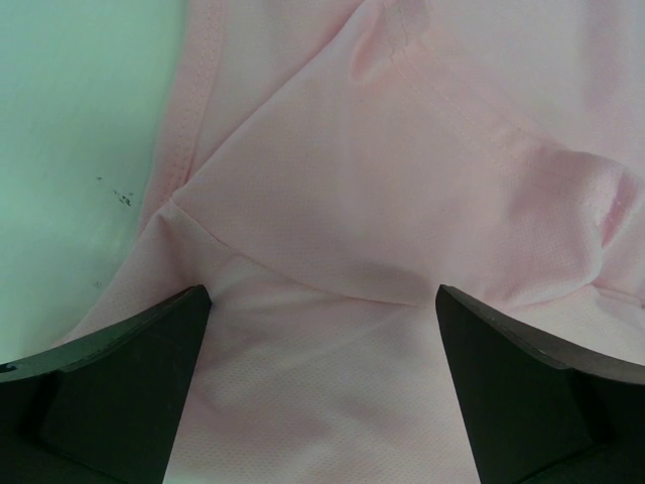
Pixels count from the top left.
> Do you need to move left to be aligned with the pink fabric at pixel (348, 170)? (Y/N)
N.
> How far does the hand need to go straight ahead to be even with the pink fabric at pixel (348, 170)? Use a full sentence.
The along-axis distance from the fingertips to the pink fabric at pixel (348, 170) works out to 4.1 centimetres.
